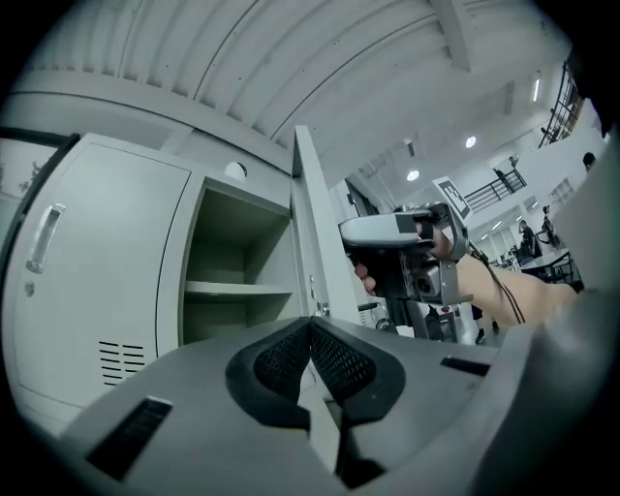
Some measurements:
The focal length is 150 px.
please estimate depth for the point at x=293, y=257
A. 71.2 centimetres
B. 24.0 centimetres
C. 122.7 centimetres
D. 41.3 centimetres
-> D
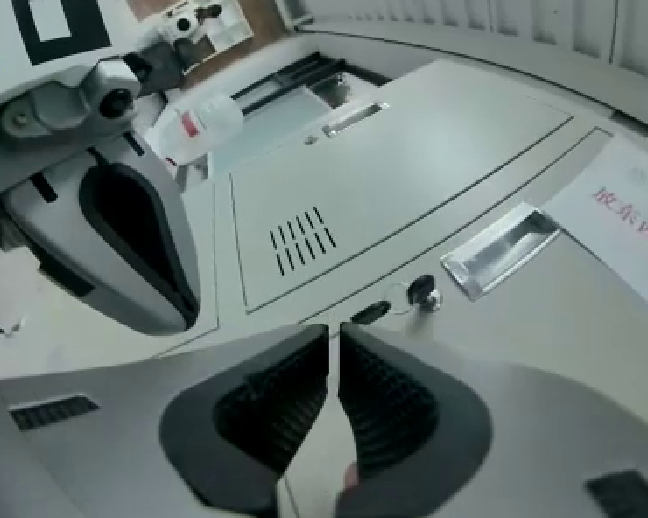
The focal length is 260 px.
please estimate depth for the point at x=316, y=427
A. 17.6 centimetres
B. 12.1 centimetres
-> A
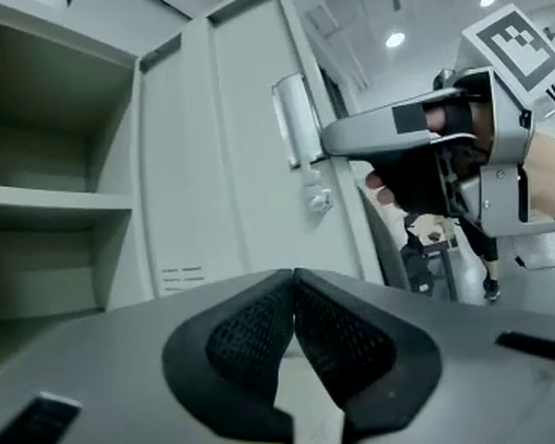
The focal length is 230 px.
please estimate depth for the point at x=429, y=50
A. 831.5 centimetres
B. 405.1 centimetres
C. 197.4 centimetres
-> B
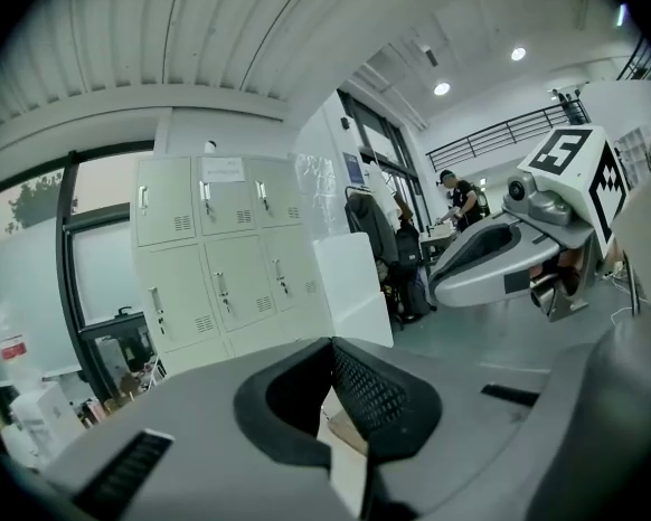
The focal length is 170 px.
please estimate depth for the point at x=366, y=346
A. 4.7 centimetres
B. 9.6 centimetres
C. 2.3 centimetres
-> B
